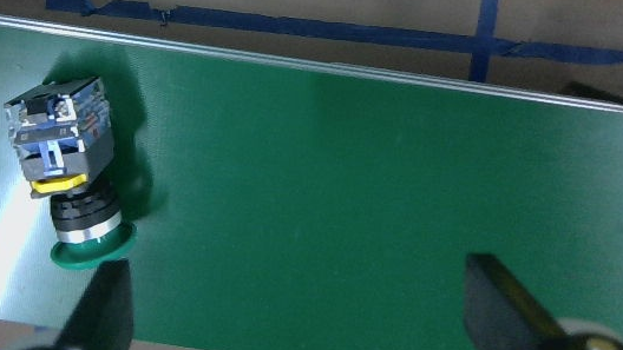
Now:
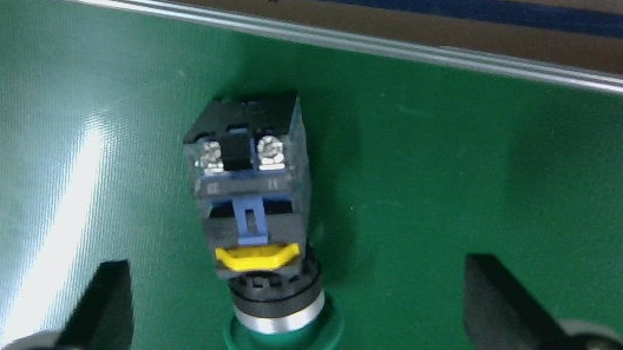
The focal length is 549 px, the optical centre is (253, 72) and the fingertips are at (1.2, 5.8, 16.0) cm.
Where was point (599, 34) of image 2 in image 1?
[401, 45]
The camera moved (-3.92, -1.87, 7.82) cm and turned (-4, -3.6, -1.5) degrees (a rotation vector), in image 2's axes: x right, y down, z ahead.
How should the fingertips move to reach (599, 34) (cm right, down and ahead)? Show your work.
Match in image 1: (401, 45)
Lens distortion: small
With the camera's turn undone = (401, 45) rotated by (4, 3.6, 1.5) degrees = (441, 10)
Disparity in x = 441 − 599 = -158 px
Pixels from centre = 441 − 253 = 188 px
Depth = (focal length × move right − pixels from centre × move ahead) ÷ disparity = (549 × (-3.92) − 188 × 7.82) ÷ (-158) = (-2152.08 − 1470.16) ÷ (-158) = -3622.24 ÷ (-158) = 22.9 cm
Right of the camera = (x − centre x) × depth ÷ focal length = (599 − 253) × 22.9 ÷ 549 = 14.4 cm
Down from the camera = (y − centre y) × depth ÷ focal length = (34 − 72) × 22.9 ÷ 549 = -1.6 cm
From the fingertips = (right, down, depth) − fingertips = (14.4, -1.6, 22.9) − (1.2, 5.8, 16.0) = (13.2, -7.4, 6.9) cm
Between the fingers? no
